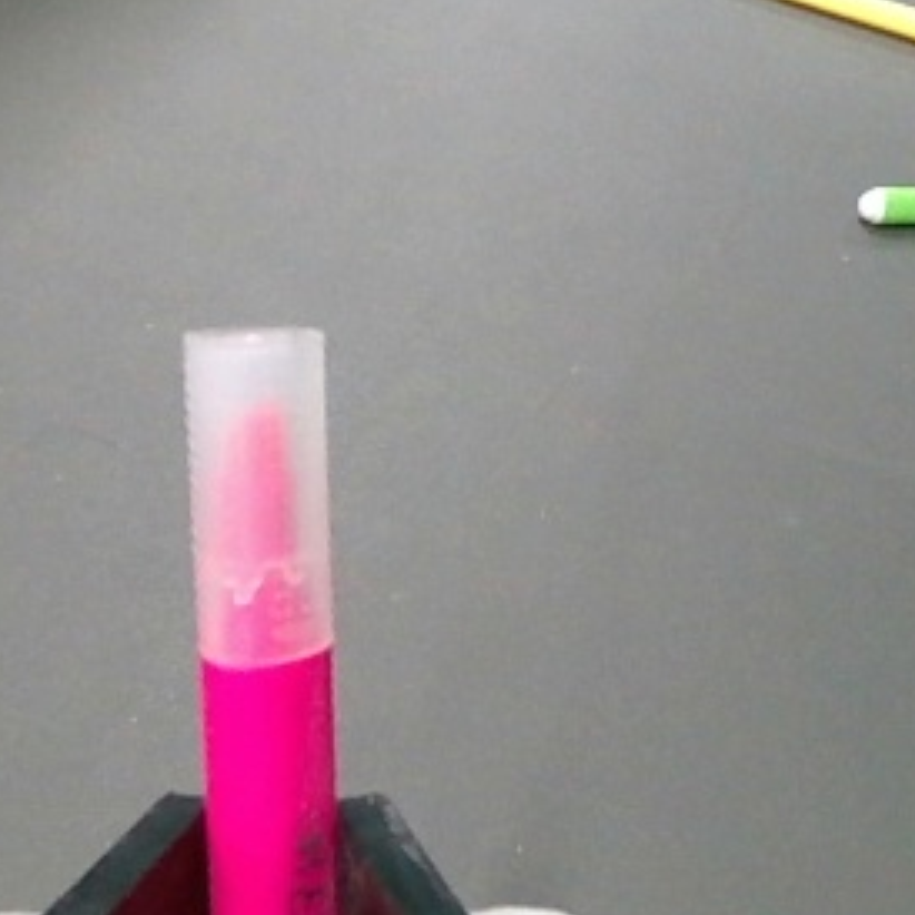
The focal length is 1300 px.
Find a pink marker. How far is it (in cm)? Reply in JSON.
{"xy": [268, 789], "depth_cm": 13.9}
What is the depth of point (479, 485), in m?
0.416
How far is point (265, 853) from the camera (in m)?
0.139
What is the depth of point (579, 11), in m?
0.702
